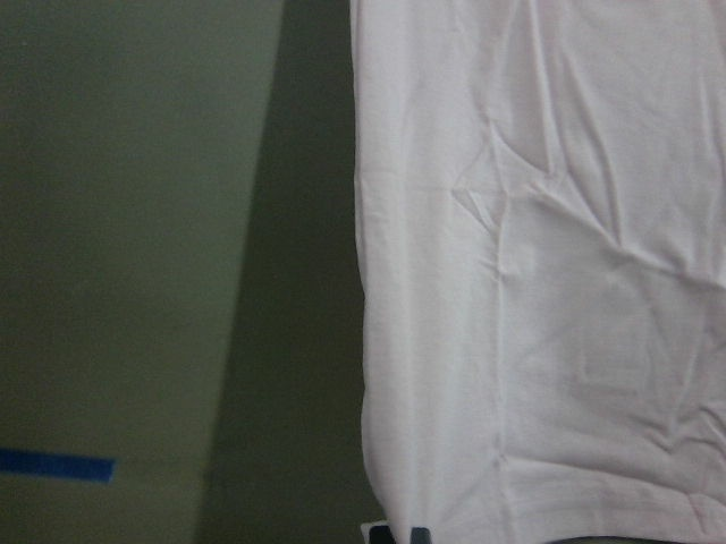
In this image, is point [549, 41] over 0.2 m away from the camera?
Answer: yes
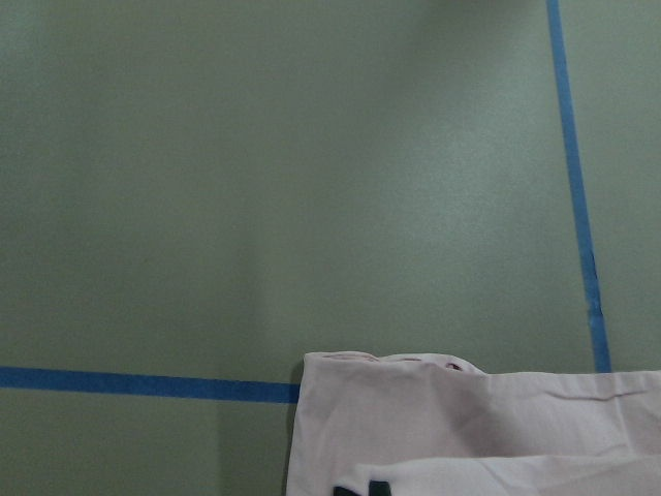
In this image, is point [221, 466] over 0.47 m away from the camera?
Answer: no
